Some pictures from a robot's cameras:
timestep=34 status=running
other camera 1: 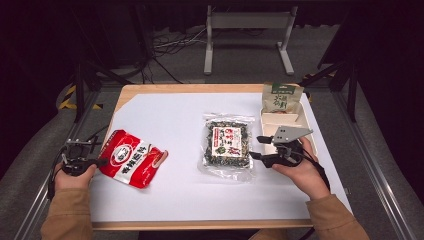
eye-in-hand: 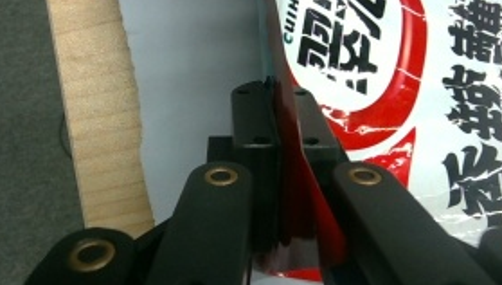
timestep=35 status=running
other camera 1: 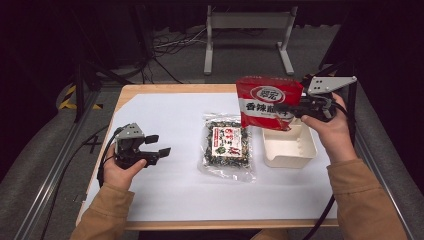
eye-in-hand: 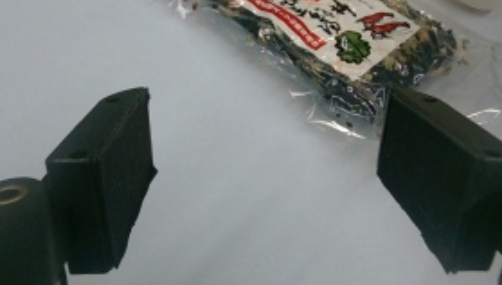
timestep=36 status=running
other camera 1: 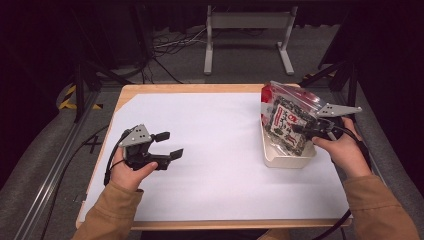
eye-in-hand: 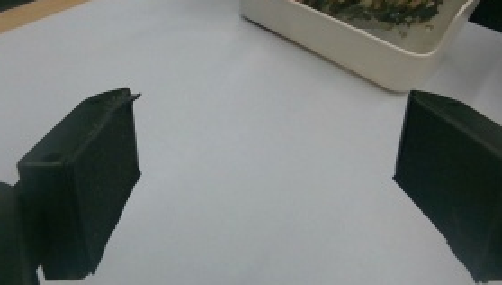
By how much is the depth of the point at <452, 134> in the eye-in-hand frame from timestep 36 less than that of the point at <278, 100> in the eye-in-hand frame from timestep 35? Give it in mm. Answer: 171 millimeters
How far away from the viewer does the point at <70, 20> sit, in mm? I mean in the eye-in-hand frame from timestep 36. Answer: about 406 millimeters
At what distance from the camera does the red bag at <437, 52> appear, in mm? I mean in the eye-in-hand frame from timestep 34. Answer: about 133 millimeters
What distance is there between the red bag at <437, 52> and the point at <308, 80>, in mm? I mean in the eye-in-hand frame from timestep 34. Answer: about 49 millimeters
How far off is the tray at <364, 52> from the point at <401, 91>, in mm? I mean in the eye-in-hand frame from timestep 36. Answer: about 53 millimeters
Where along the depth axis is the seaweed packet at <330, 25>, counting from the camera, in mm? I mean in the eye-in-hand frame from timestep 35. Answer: about 283 millimeters
